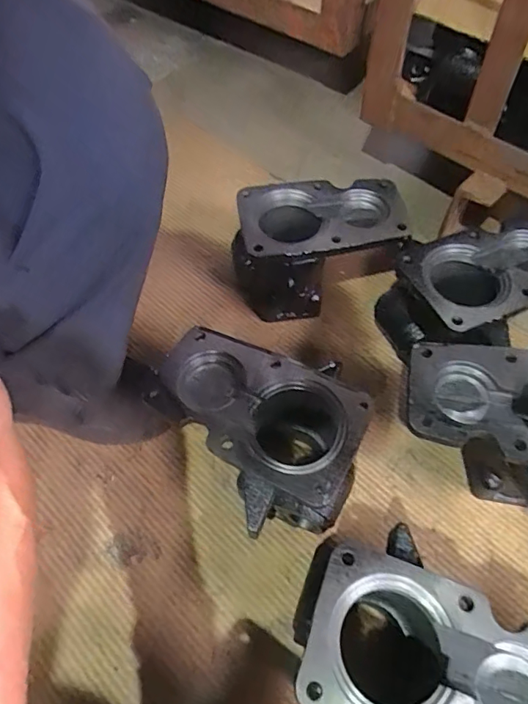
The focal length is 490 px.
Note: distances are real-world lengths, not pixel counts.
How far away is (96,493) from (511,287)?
473 mm

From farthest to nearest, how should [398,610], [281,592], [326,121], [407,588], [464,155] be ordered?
[326,121], [464,155], [281,592], [398,610], [407,588]

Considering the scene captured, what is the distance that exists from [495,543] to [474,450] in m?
0.092

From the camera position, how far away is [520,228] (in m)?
0.526

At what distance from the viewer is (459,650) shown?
334 millimetres

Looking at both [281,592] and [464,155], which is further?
[464,155]

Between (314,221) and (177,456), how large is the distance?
30.3cm

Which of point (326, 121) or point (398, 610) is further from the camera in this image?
point (326, 121)

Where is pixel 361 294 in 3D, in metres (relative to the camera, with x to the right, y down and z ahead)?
(0.127, -0.075, 0.636)

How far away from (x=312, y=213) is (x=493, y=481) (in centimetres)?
34.4

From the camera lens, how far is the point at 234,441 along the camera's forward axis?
0.409m

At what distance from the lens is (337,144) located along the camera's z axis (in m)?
0.822

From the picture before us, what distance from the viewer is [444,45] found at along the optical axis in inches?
22.90

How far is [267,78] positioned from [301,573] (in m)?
0.866

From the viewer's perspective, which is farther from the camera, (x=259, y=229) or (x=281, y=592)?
(x=259, y=229)

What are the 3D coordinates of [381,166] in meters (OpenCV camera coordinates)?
(0.187, -0.295, 0.775)

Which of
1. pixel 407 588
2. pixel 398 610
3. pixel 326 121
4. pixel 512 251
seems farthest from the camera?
pixel 326 121

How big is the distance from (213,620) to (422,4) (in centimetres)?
70.1

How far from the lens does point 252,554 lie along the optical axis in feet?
1.576

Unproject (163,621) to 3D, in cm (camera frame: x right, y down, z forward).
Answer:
(-9.3, 24.8, 44.8)

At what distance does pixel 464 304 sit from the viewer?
489 mm

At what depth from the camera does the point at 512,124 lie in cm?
60.0

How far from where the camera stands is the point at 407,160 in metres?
0.719
